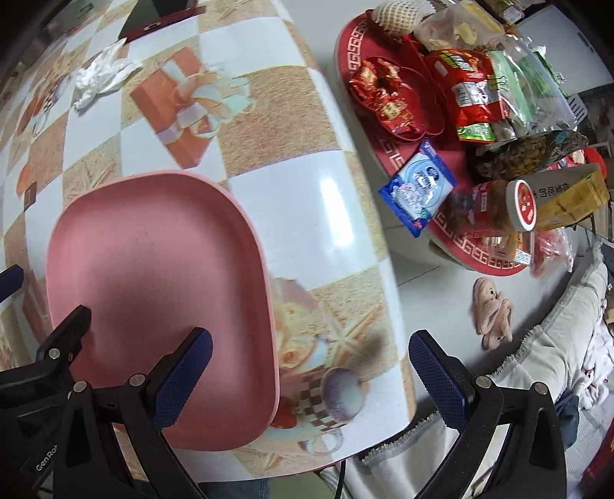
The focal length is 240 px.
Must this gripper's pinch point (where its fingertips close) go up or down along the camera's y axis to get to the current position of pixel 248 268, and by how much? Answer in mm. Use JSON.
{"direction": "up", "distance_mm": 32}

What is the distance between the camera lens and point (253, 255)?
109 mm

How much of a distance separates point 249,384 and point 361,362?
0.221 ft

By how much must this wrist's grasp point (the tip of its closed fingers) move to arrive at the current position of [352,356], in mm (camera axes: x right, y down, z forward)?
(25, 21, 0)

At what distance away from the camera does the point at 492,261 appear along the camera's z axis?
42.9 centimetres

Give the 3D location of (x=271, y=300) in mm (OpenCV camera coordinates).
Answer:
(-17, 19, 110)

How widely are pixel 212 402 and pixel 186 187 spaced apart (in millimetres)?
122

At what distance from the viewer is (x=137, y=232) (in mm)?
105

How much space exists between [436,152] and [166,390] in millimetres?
508

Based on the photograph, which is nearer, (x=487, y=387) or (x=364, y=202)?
(x=487, y=387)

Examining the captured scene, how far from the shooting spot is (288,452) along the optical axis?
0.427 feet

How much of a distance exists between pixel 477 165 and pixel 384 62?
281 millimetres

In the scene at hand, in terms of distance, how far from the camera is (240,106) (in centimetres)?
11.4

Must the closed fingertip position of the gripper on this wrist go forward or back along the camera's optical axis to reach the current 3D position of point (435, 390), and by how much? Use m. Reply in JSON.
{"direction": "back", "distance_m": 0.055}

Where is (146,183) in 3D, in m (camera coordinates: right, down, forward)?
(-0.080, -0.037, 0.093)

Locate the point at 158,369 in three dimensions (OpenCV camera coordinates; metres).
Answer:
(-0.055, 0.041, 0.068)

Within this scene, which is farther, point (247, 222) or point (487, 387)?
point (247, 222)

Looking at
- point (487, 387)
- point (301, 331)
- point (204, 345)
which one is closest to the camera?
point (487, 387)

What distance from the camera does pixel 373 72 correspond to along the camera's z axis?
296 mm

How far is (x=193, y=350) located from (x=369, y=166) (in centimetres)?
39.8

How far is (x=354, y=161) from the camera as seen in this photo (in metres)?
0.13

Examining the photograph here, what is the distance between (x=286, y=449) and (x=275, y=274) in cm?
12.9

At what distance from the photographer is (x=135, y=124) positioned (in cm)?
10.6

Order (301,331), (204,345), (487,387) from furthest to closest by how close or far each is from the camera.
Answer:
(301,331)
(204,345)
(487,387)

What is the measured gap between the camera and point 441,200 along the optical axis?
39.0 centimetres

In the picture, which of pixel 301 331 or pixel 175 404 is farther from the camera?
pixel 301 331

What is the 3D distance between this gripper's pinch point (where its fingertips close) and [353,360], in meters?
0.04
